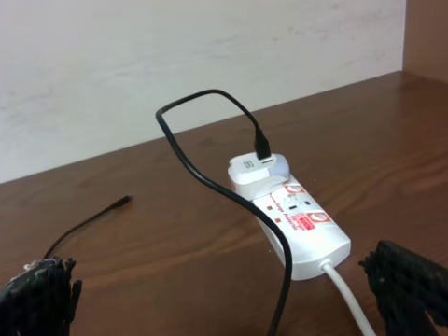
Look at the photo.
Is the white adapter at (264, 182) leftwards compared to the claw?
Nope.

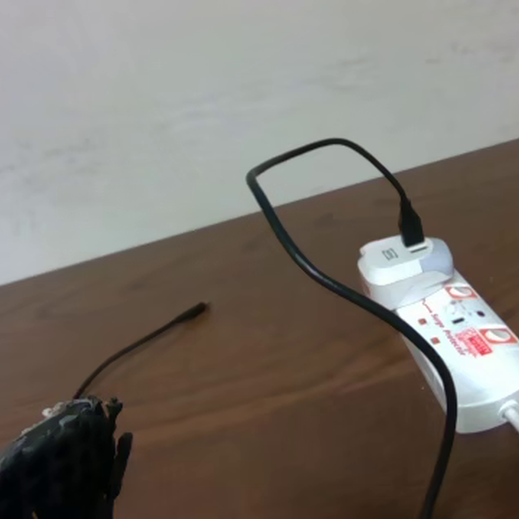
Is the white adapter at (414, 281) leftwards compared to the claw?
Nope.

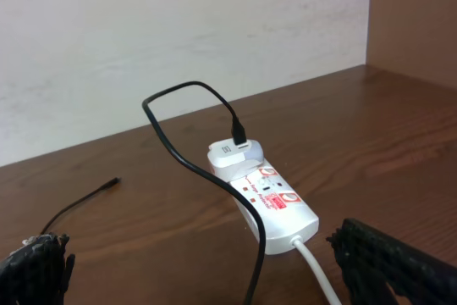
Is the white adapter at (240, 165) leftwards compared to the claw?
Nope.

